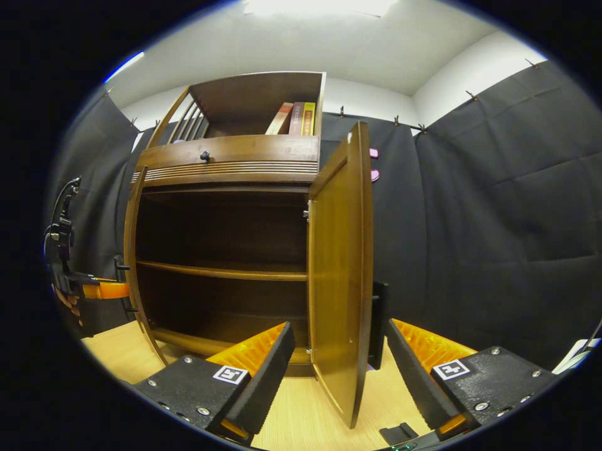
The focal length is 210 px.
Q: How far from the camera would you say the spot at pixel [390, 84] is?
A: The spot at pixel [390, 84] has a depth from the camera of 1.839 metres.
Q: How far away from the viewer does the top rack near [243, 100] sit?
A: In this image, the depth of the top rack near [243, 100] is roughly 0.768 metres.
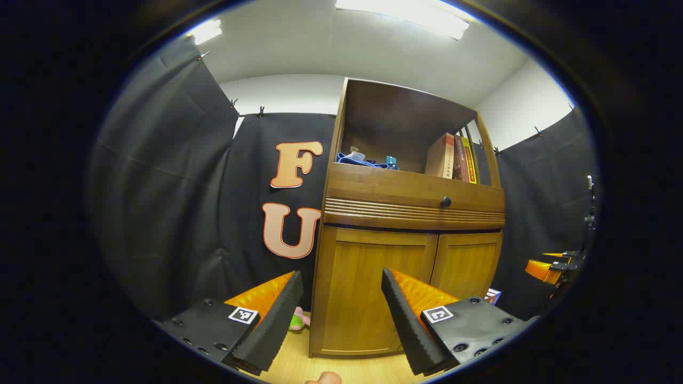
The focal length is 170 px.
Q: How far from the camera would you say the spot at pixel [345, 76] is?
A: The spot at pixel [345, 76] has a depth from the camera of 1.879 metres.
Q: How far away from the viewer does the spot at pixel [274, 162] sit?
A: In this image, the depth of the spot at pixel [274, 162] is roughly 0.916 metres.
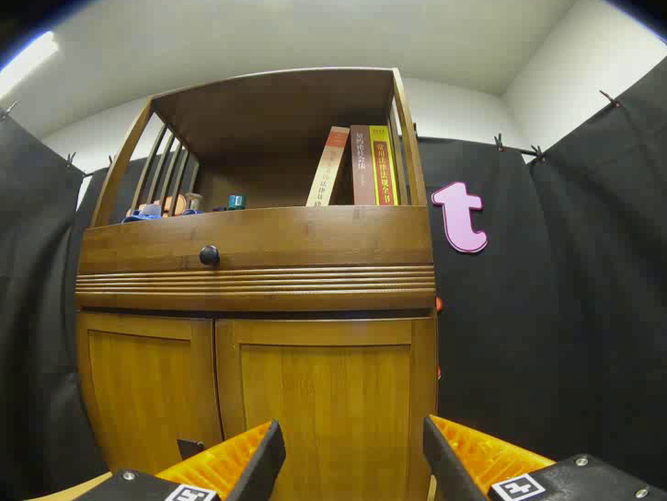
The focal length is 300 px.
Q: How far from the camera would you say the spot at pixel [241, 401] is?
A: The spot at pixel [241, 401] has a depth from the camera of 0.319 metres.
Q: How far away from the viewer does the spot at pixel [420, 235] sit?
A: In this image, the depth of the spot at pixel [420, 235] is roughly 0.381 metres.
